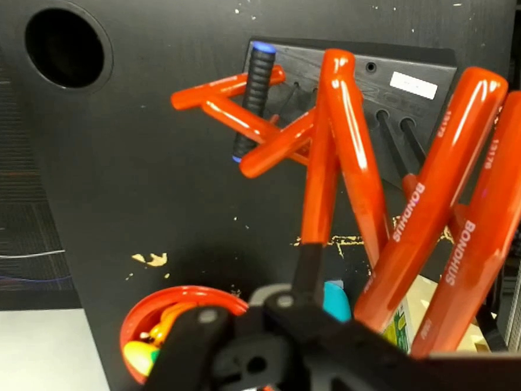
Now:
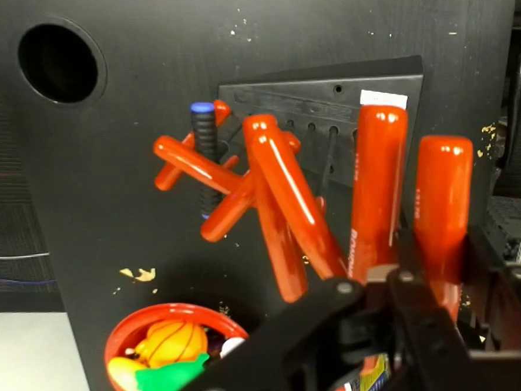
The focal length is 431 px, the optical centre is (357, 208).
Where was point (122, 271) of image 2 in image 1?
[134, 257]
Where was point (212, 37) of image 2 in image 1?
[216, 17]
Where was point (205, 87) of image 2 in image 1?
[212, 68]
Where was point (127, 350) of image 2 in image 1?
[141, 334]
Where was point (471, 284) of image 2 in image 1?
on the gripper
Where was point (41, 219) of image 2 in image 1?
[53, 206]
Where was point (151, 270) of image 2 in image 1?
[163, 255]
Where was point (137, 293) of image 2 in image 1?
[149, 278]
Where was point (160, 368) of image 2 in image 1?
hidden
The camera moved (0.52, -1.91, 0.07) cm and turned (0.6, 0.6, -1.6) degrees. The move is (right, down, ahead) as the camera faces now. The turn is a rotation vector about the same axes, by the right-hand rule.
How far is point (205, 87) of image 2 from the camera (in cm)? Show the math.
Match in image 1: (212, 68)
Lens distortion: small
With the camera's turn undone = (212, 68) rotated by (-0.6, -0.6, 1.6) degrees = (211, 68)
Shift in y = 68 - 87 = -19 px
Pixels from centre = 68 - 208 = -140 px
Depth = (focal length * move down - pixels from centre * move ahead) / shift = (431 * (-1.91) - (-140) * 0.07) / (-19) = (-823.21 - (-9.8)) / (-19) = -813.41 / (-19) = 42.8 cm
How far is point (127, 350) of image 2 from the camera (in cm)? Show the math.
Match in image 1: (141, 334)
Lens distortion: small
With the camera's turn undone = (141, 334) rotated by (-0.6, -0.6, 1.6) degrees = (131, 333)
Shift in y = 333 - 350 = -17 px
Pixels from centre = 333 - 208 = 125 px
Depth = (focal length * move down - pixels from centre * move ahead) / shift = (431 * (-1.91) - 125 * 0.07) / (-17) = (-823.21 - 8.75) / (-17) = -831.96 / (-17) = 48.9 cm
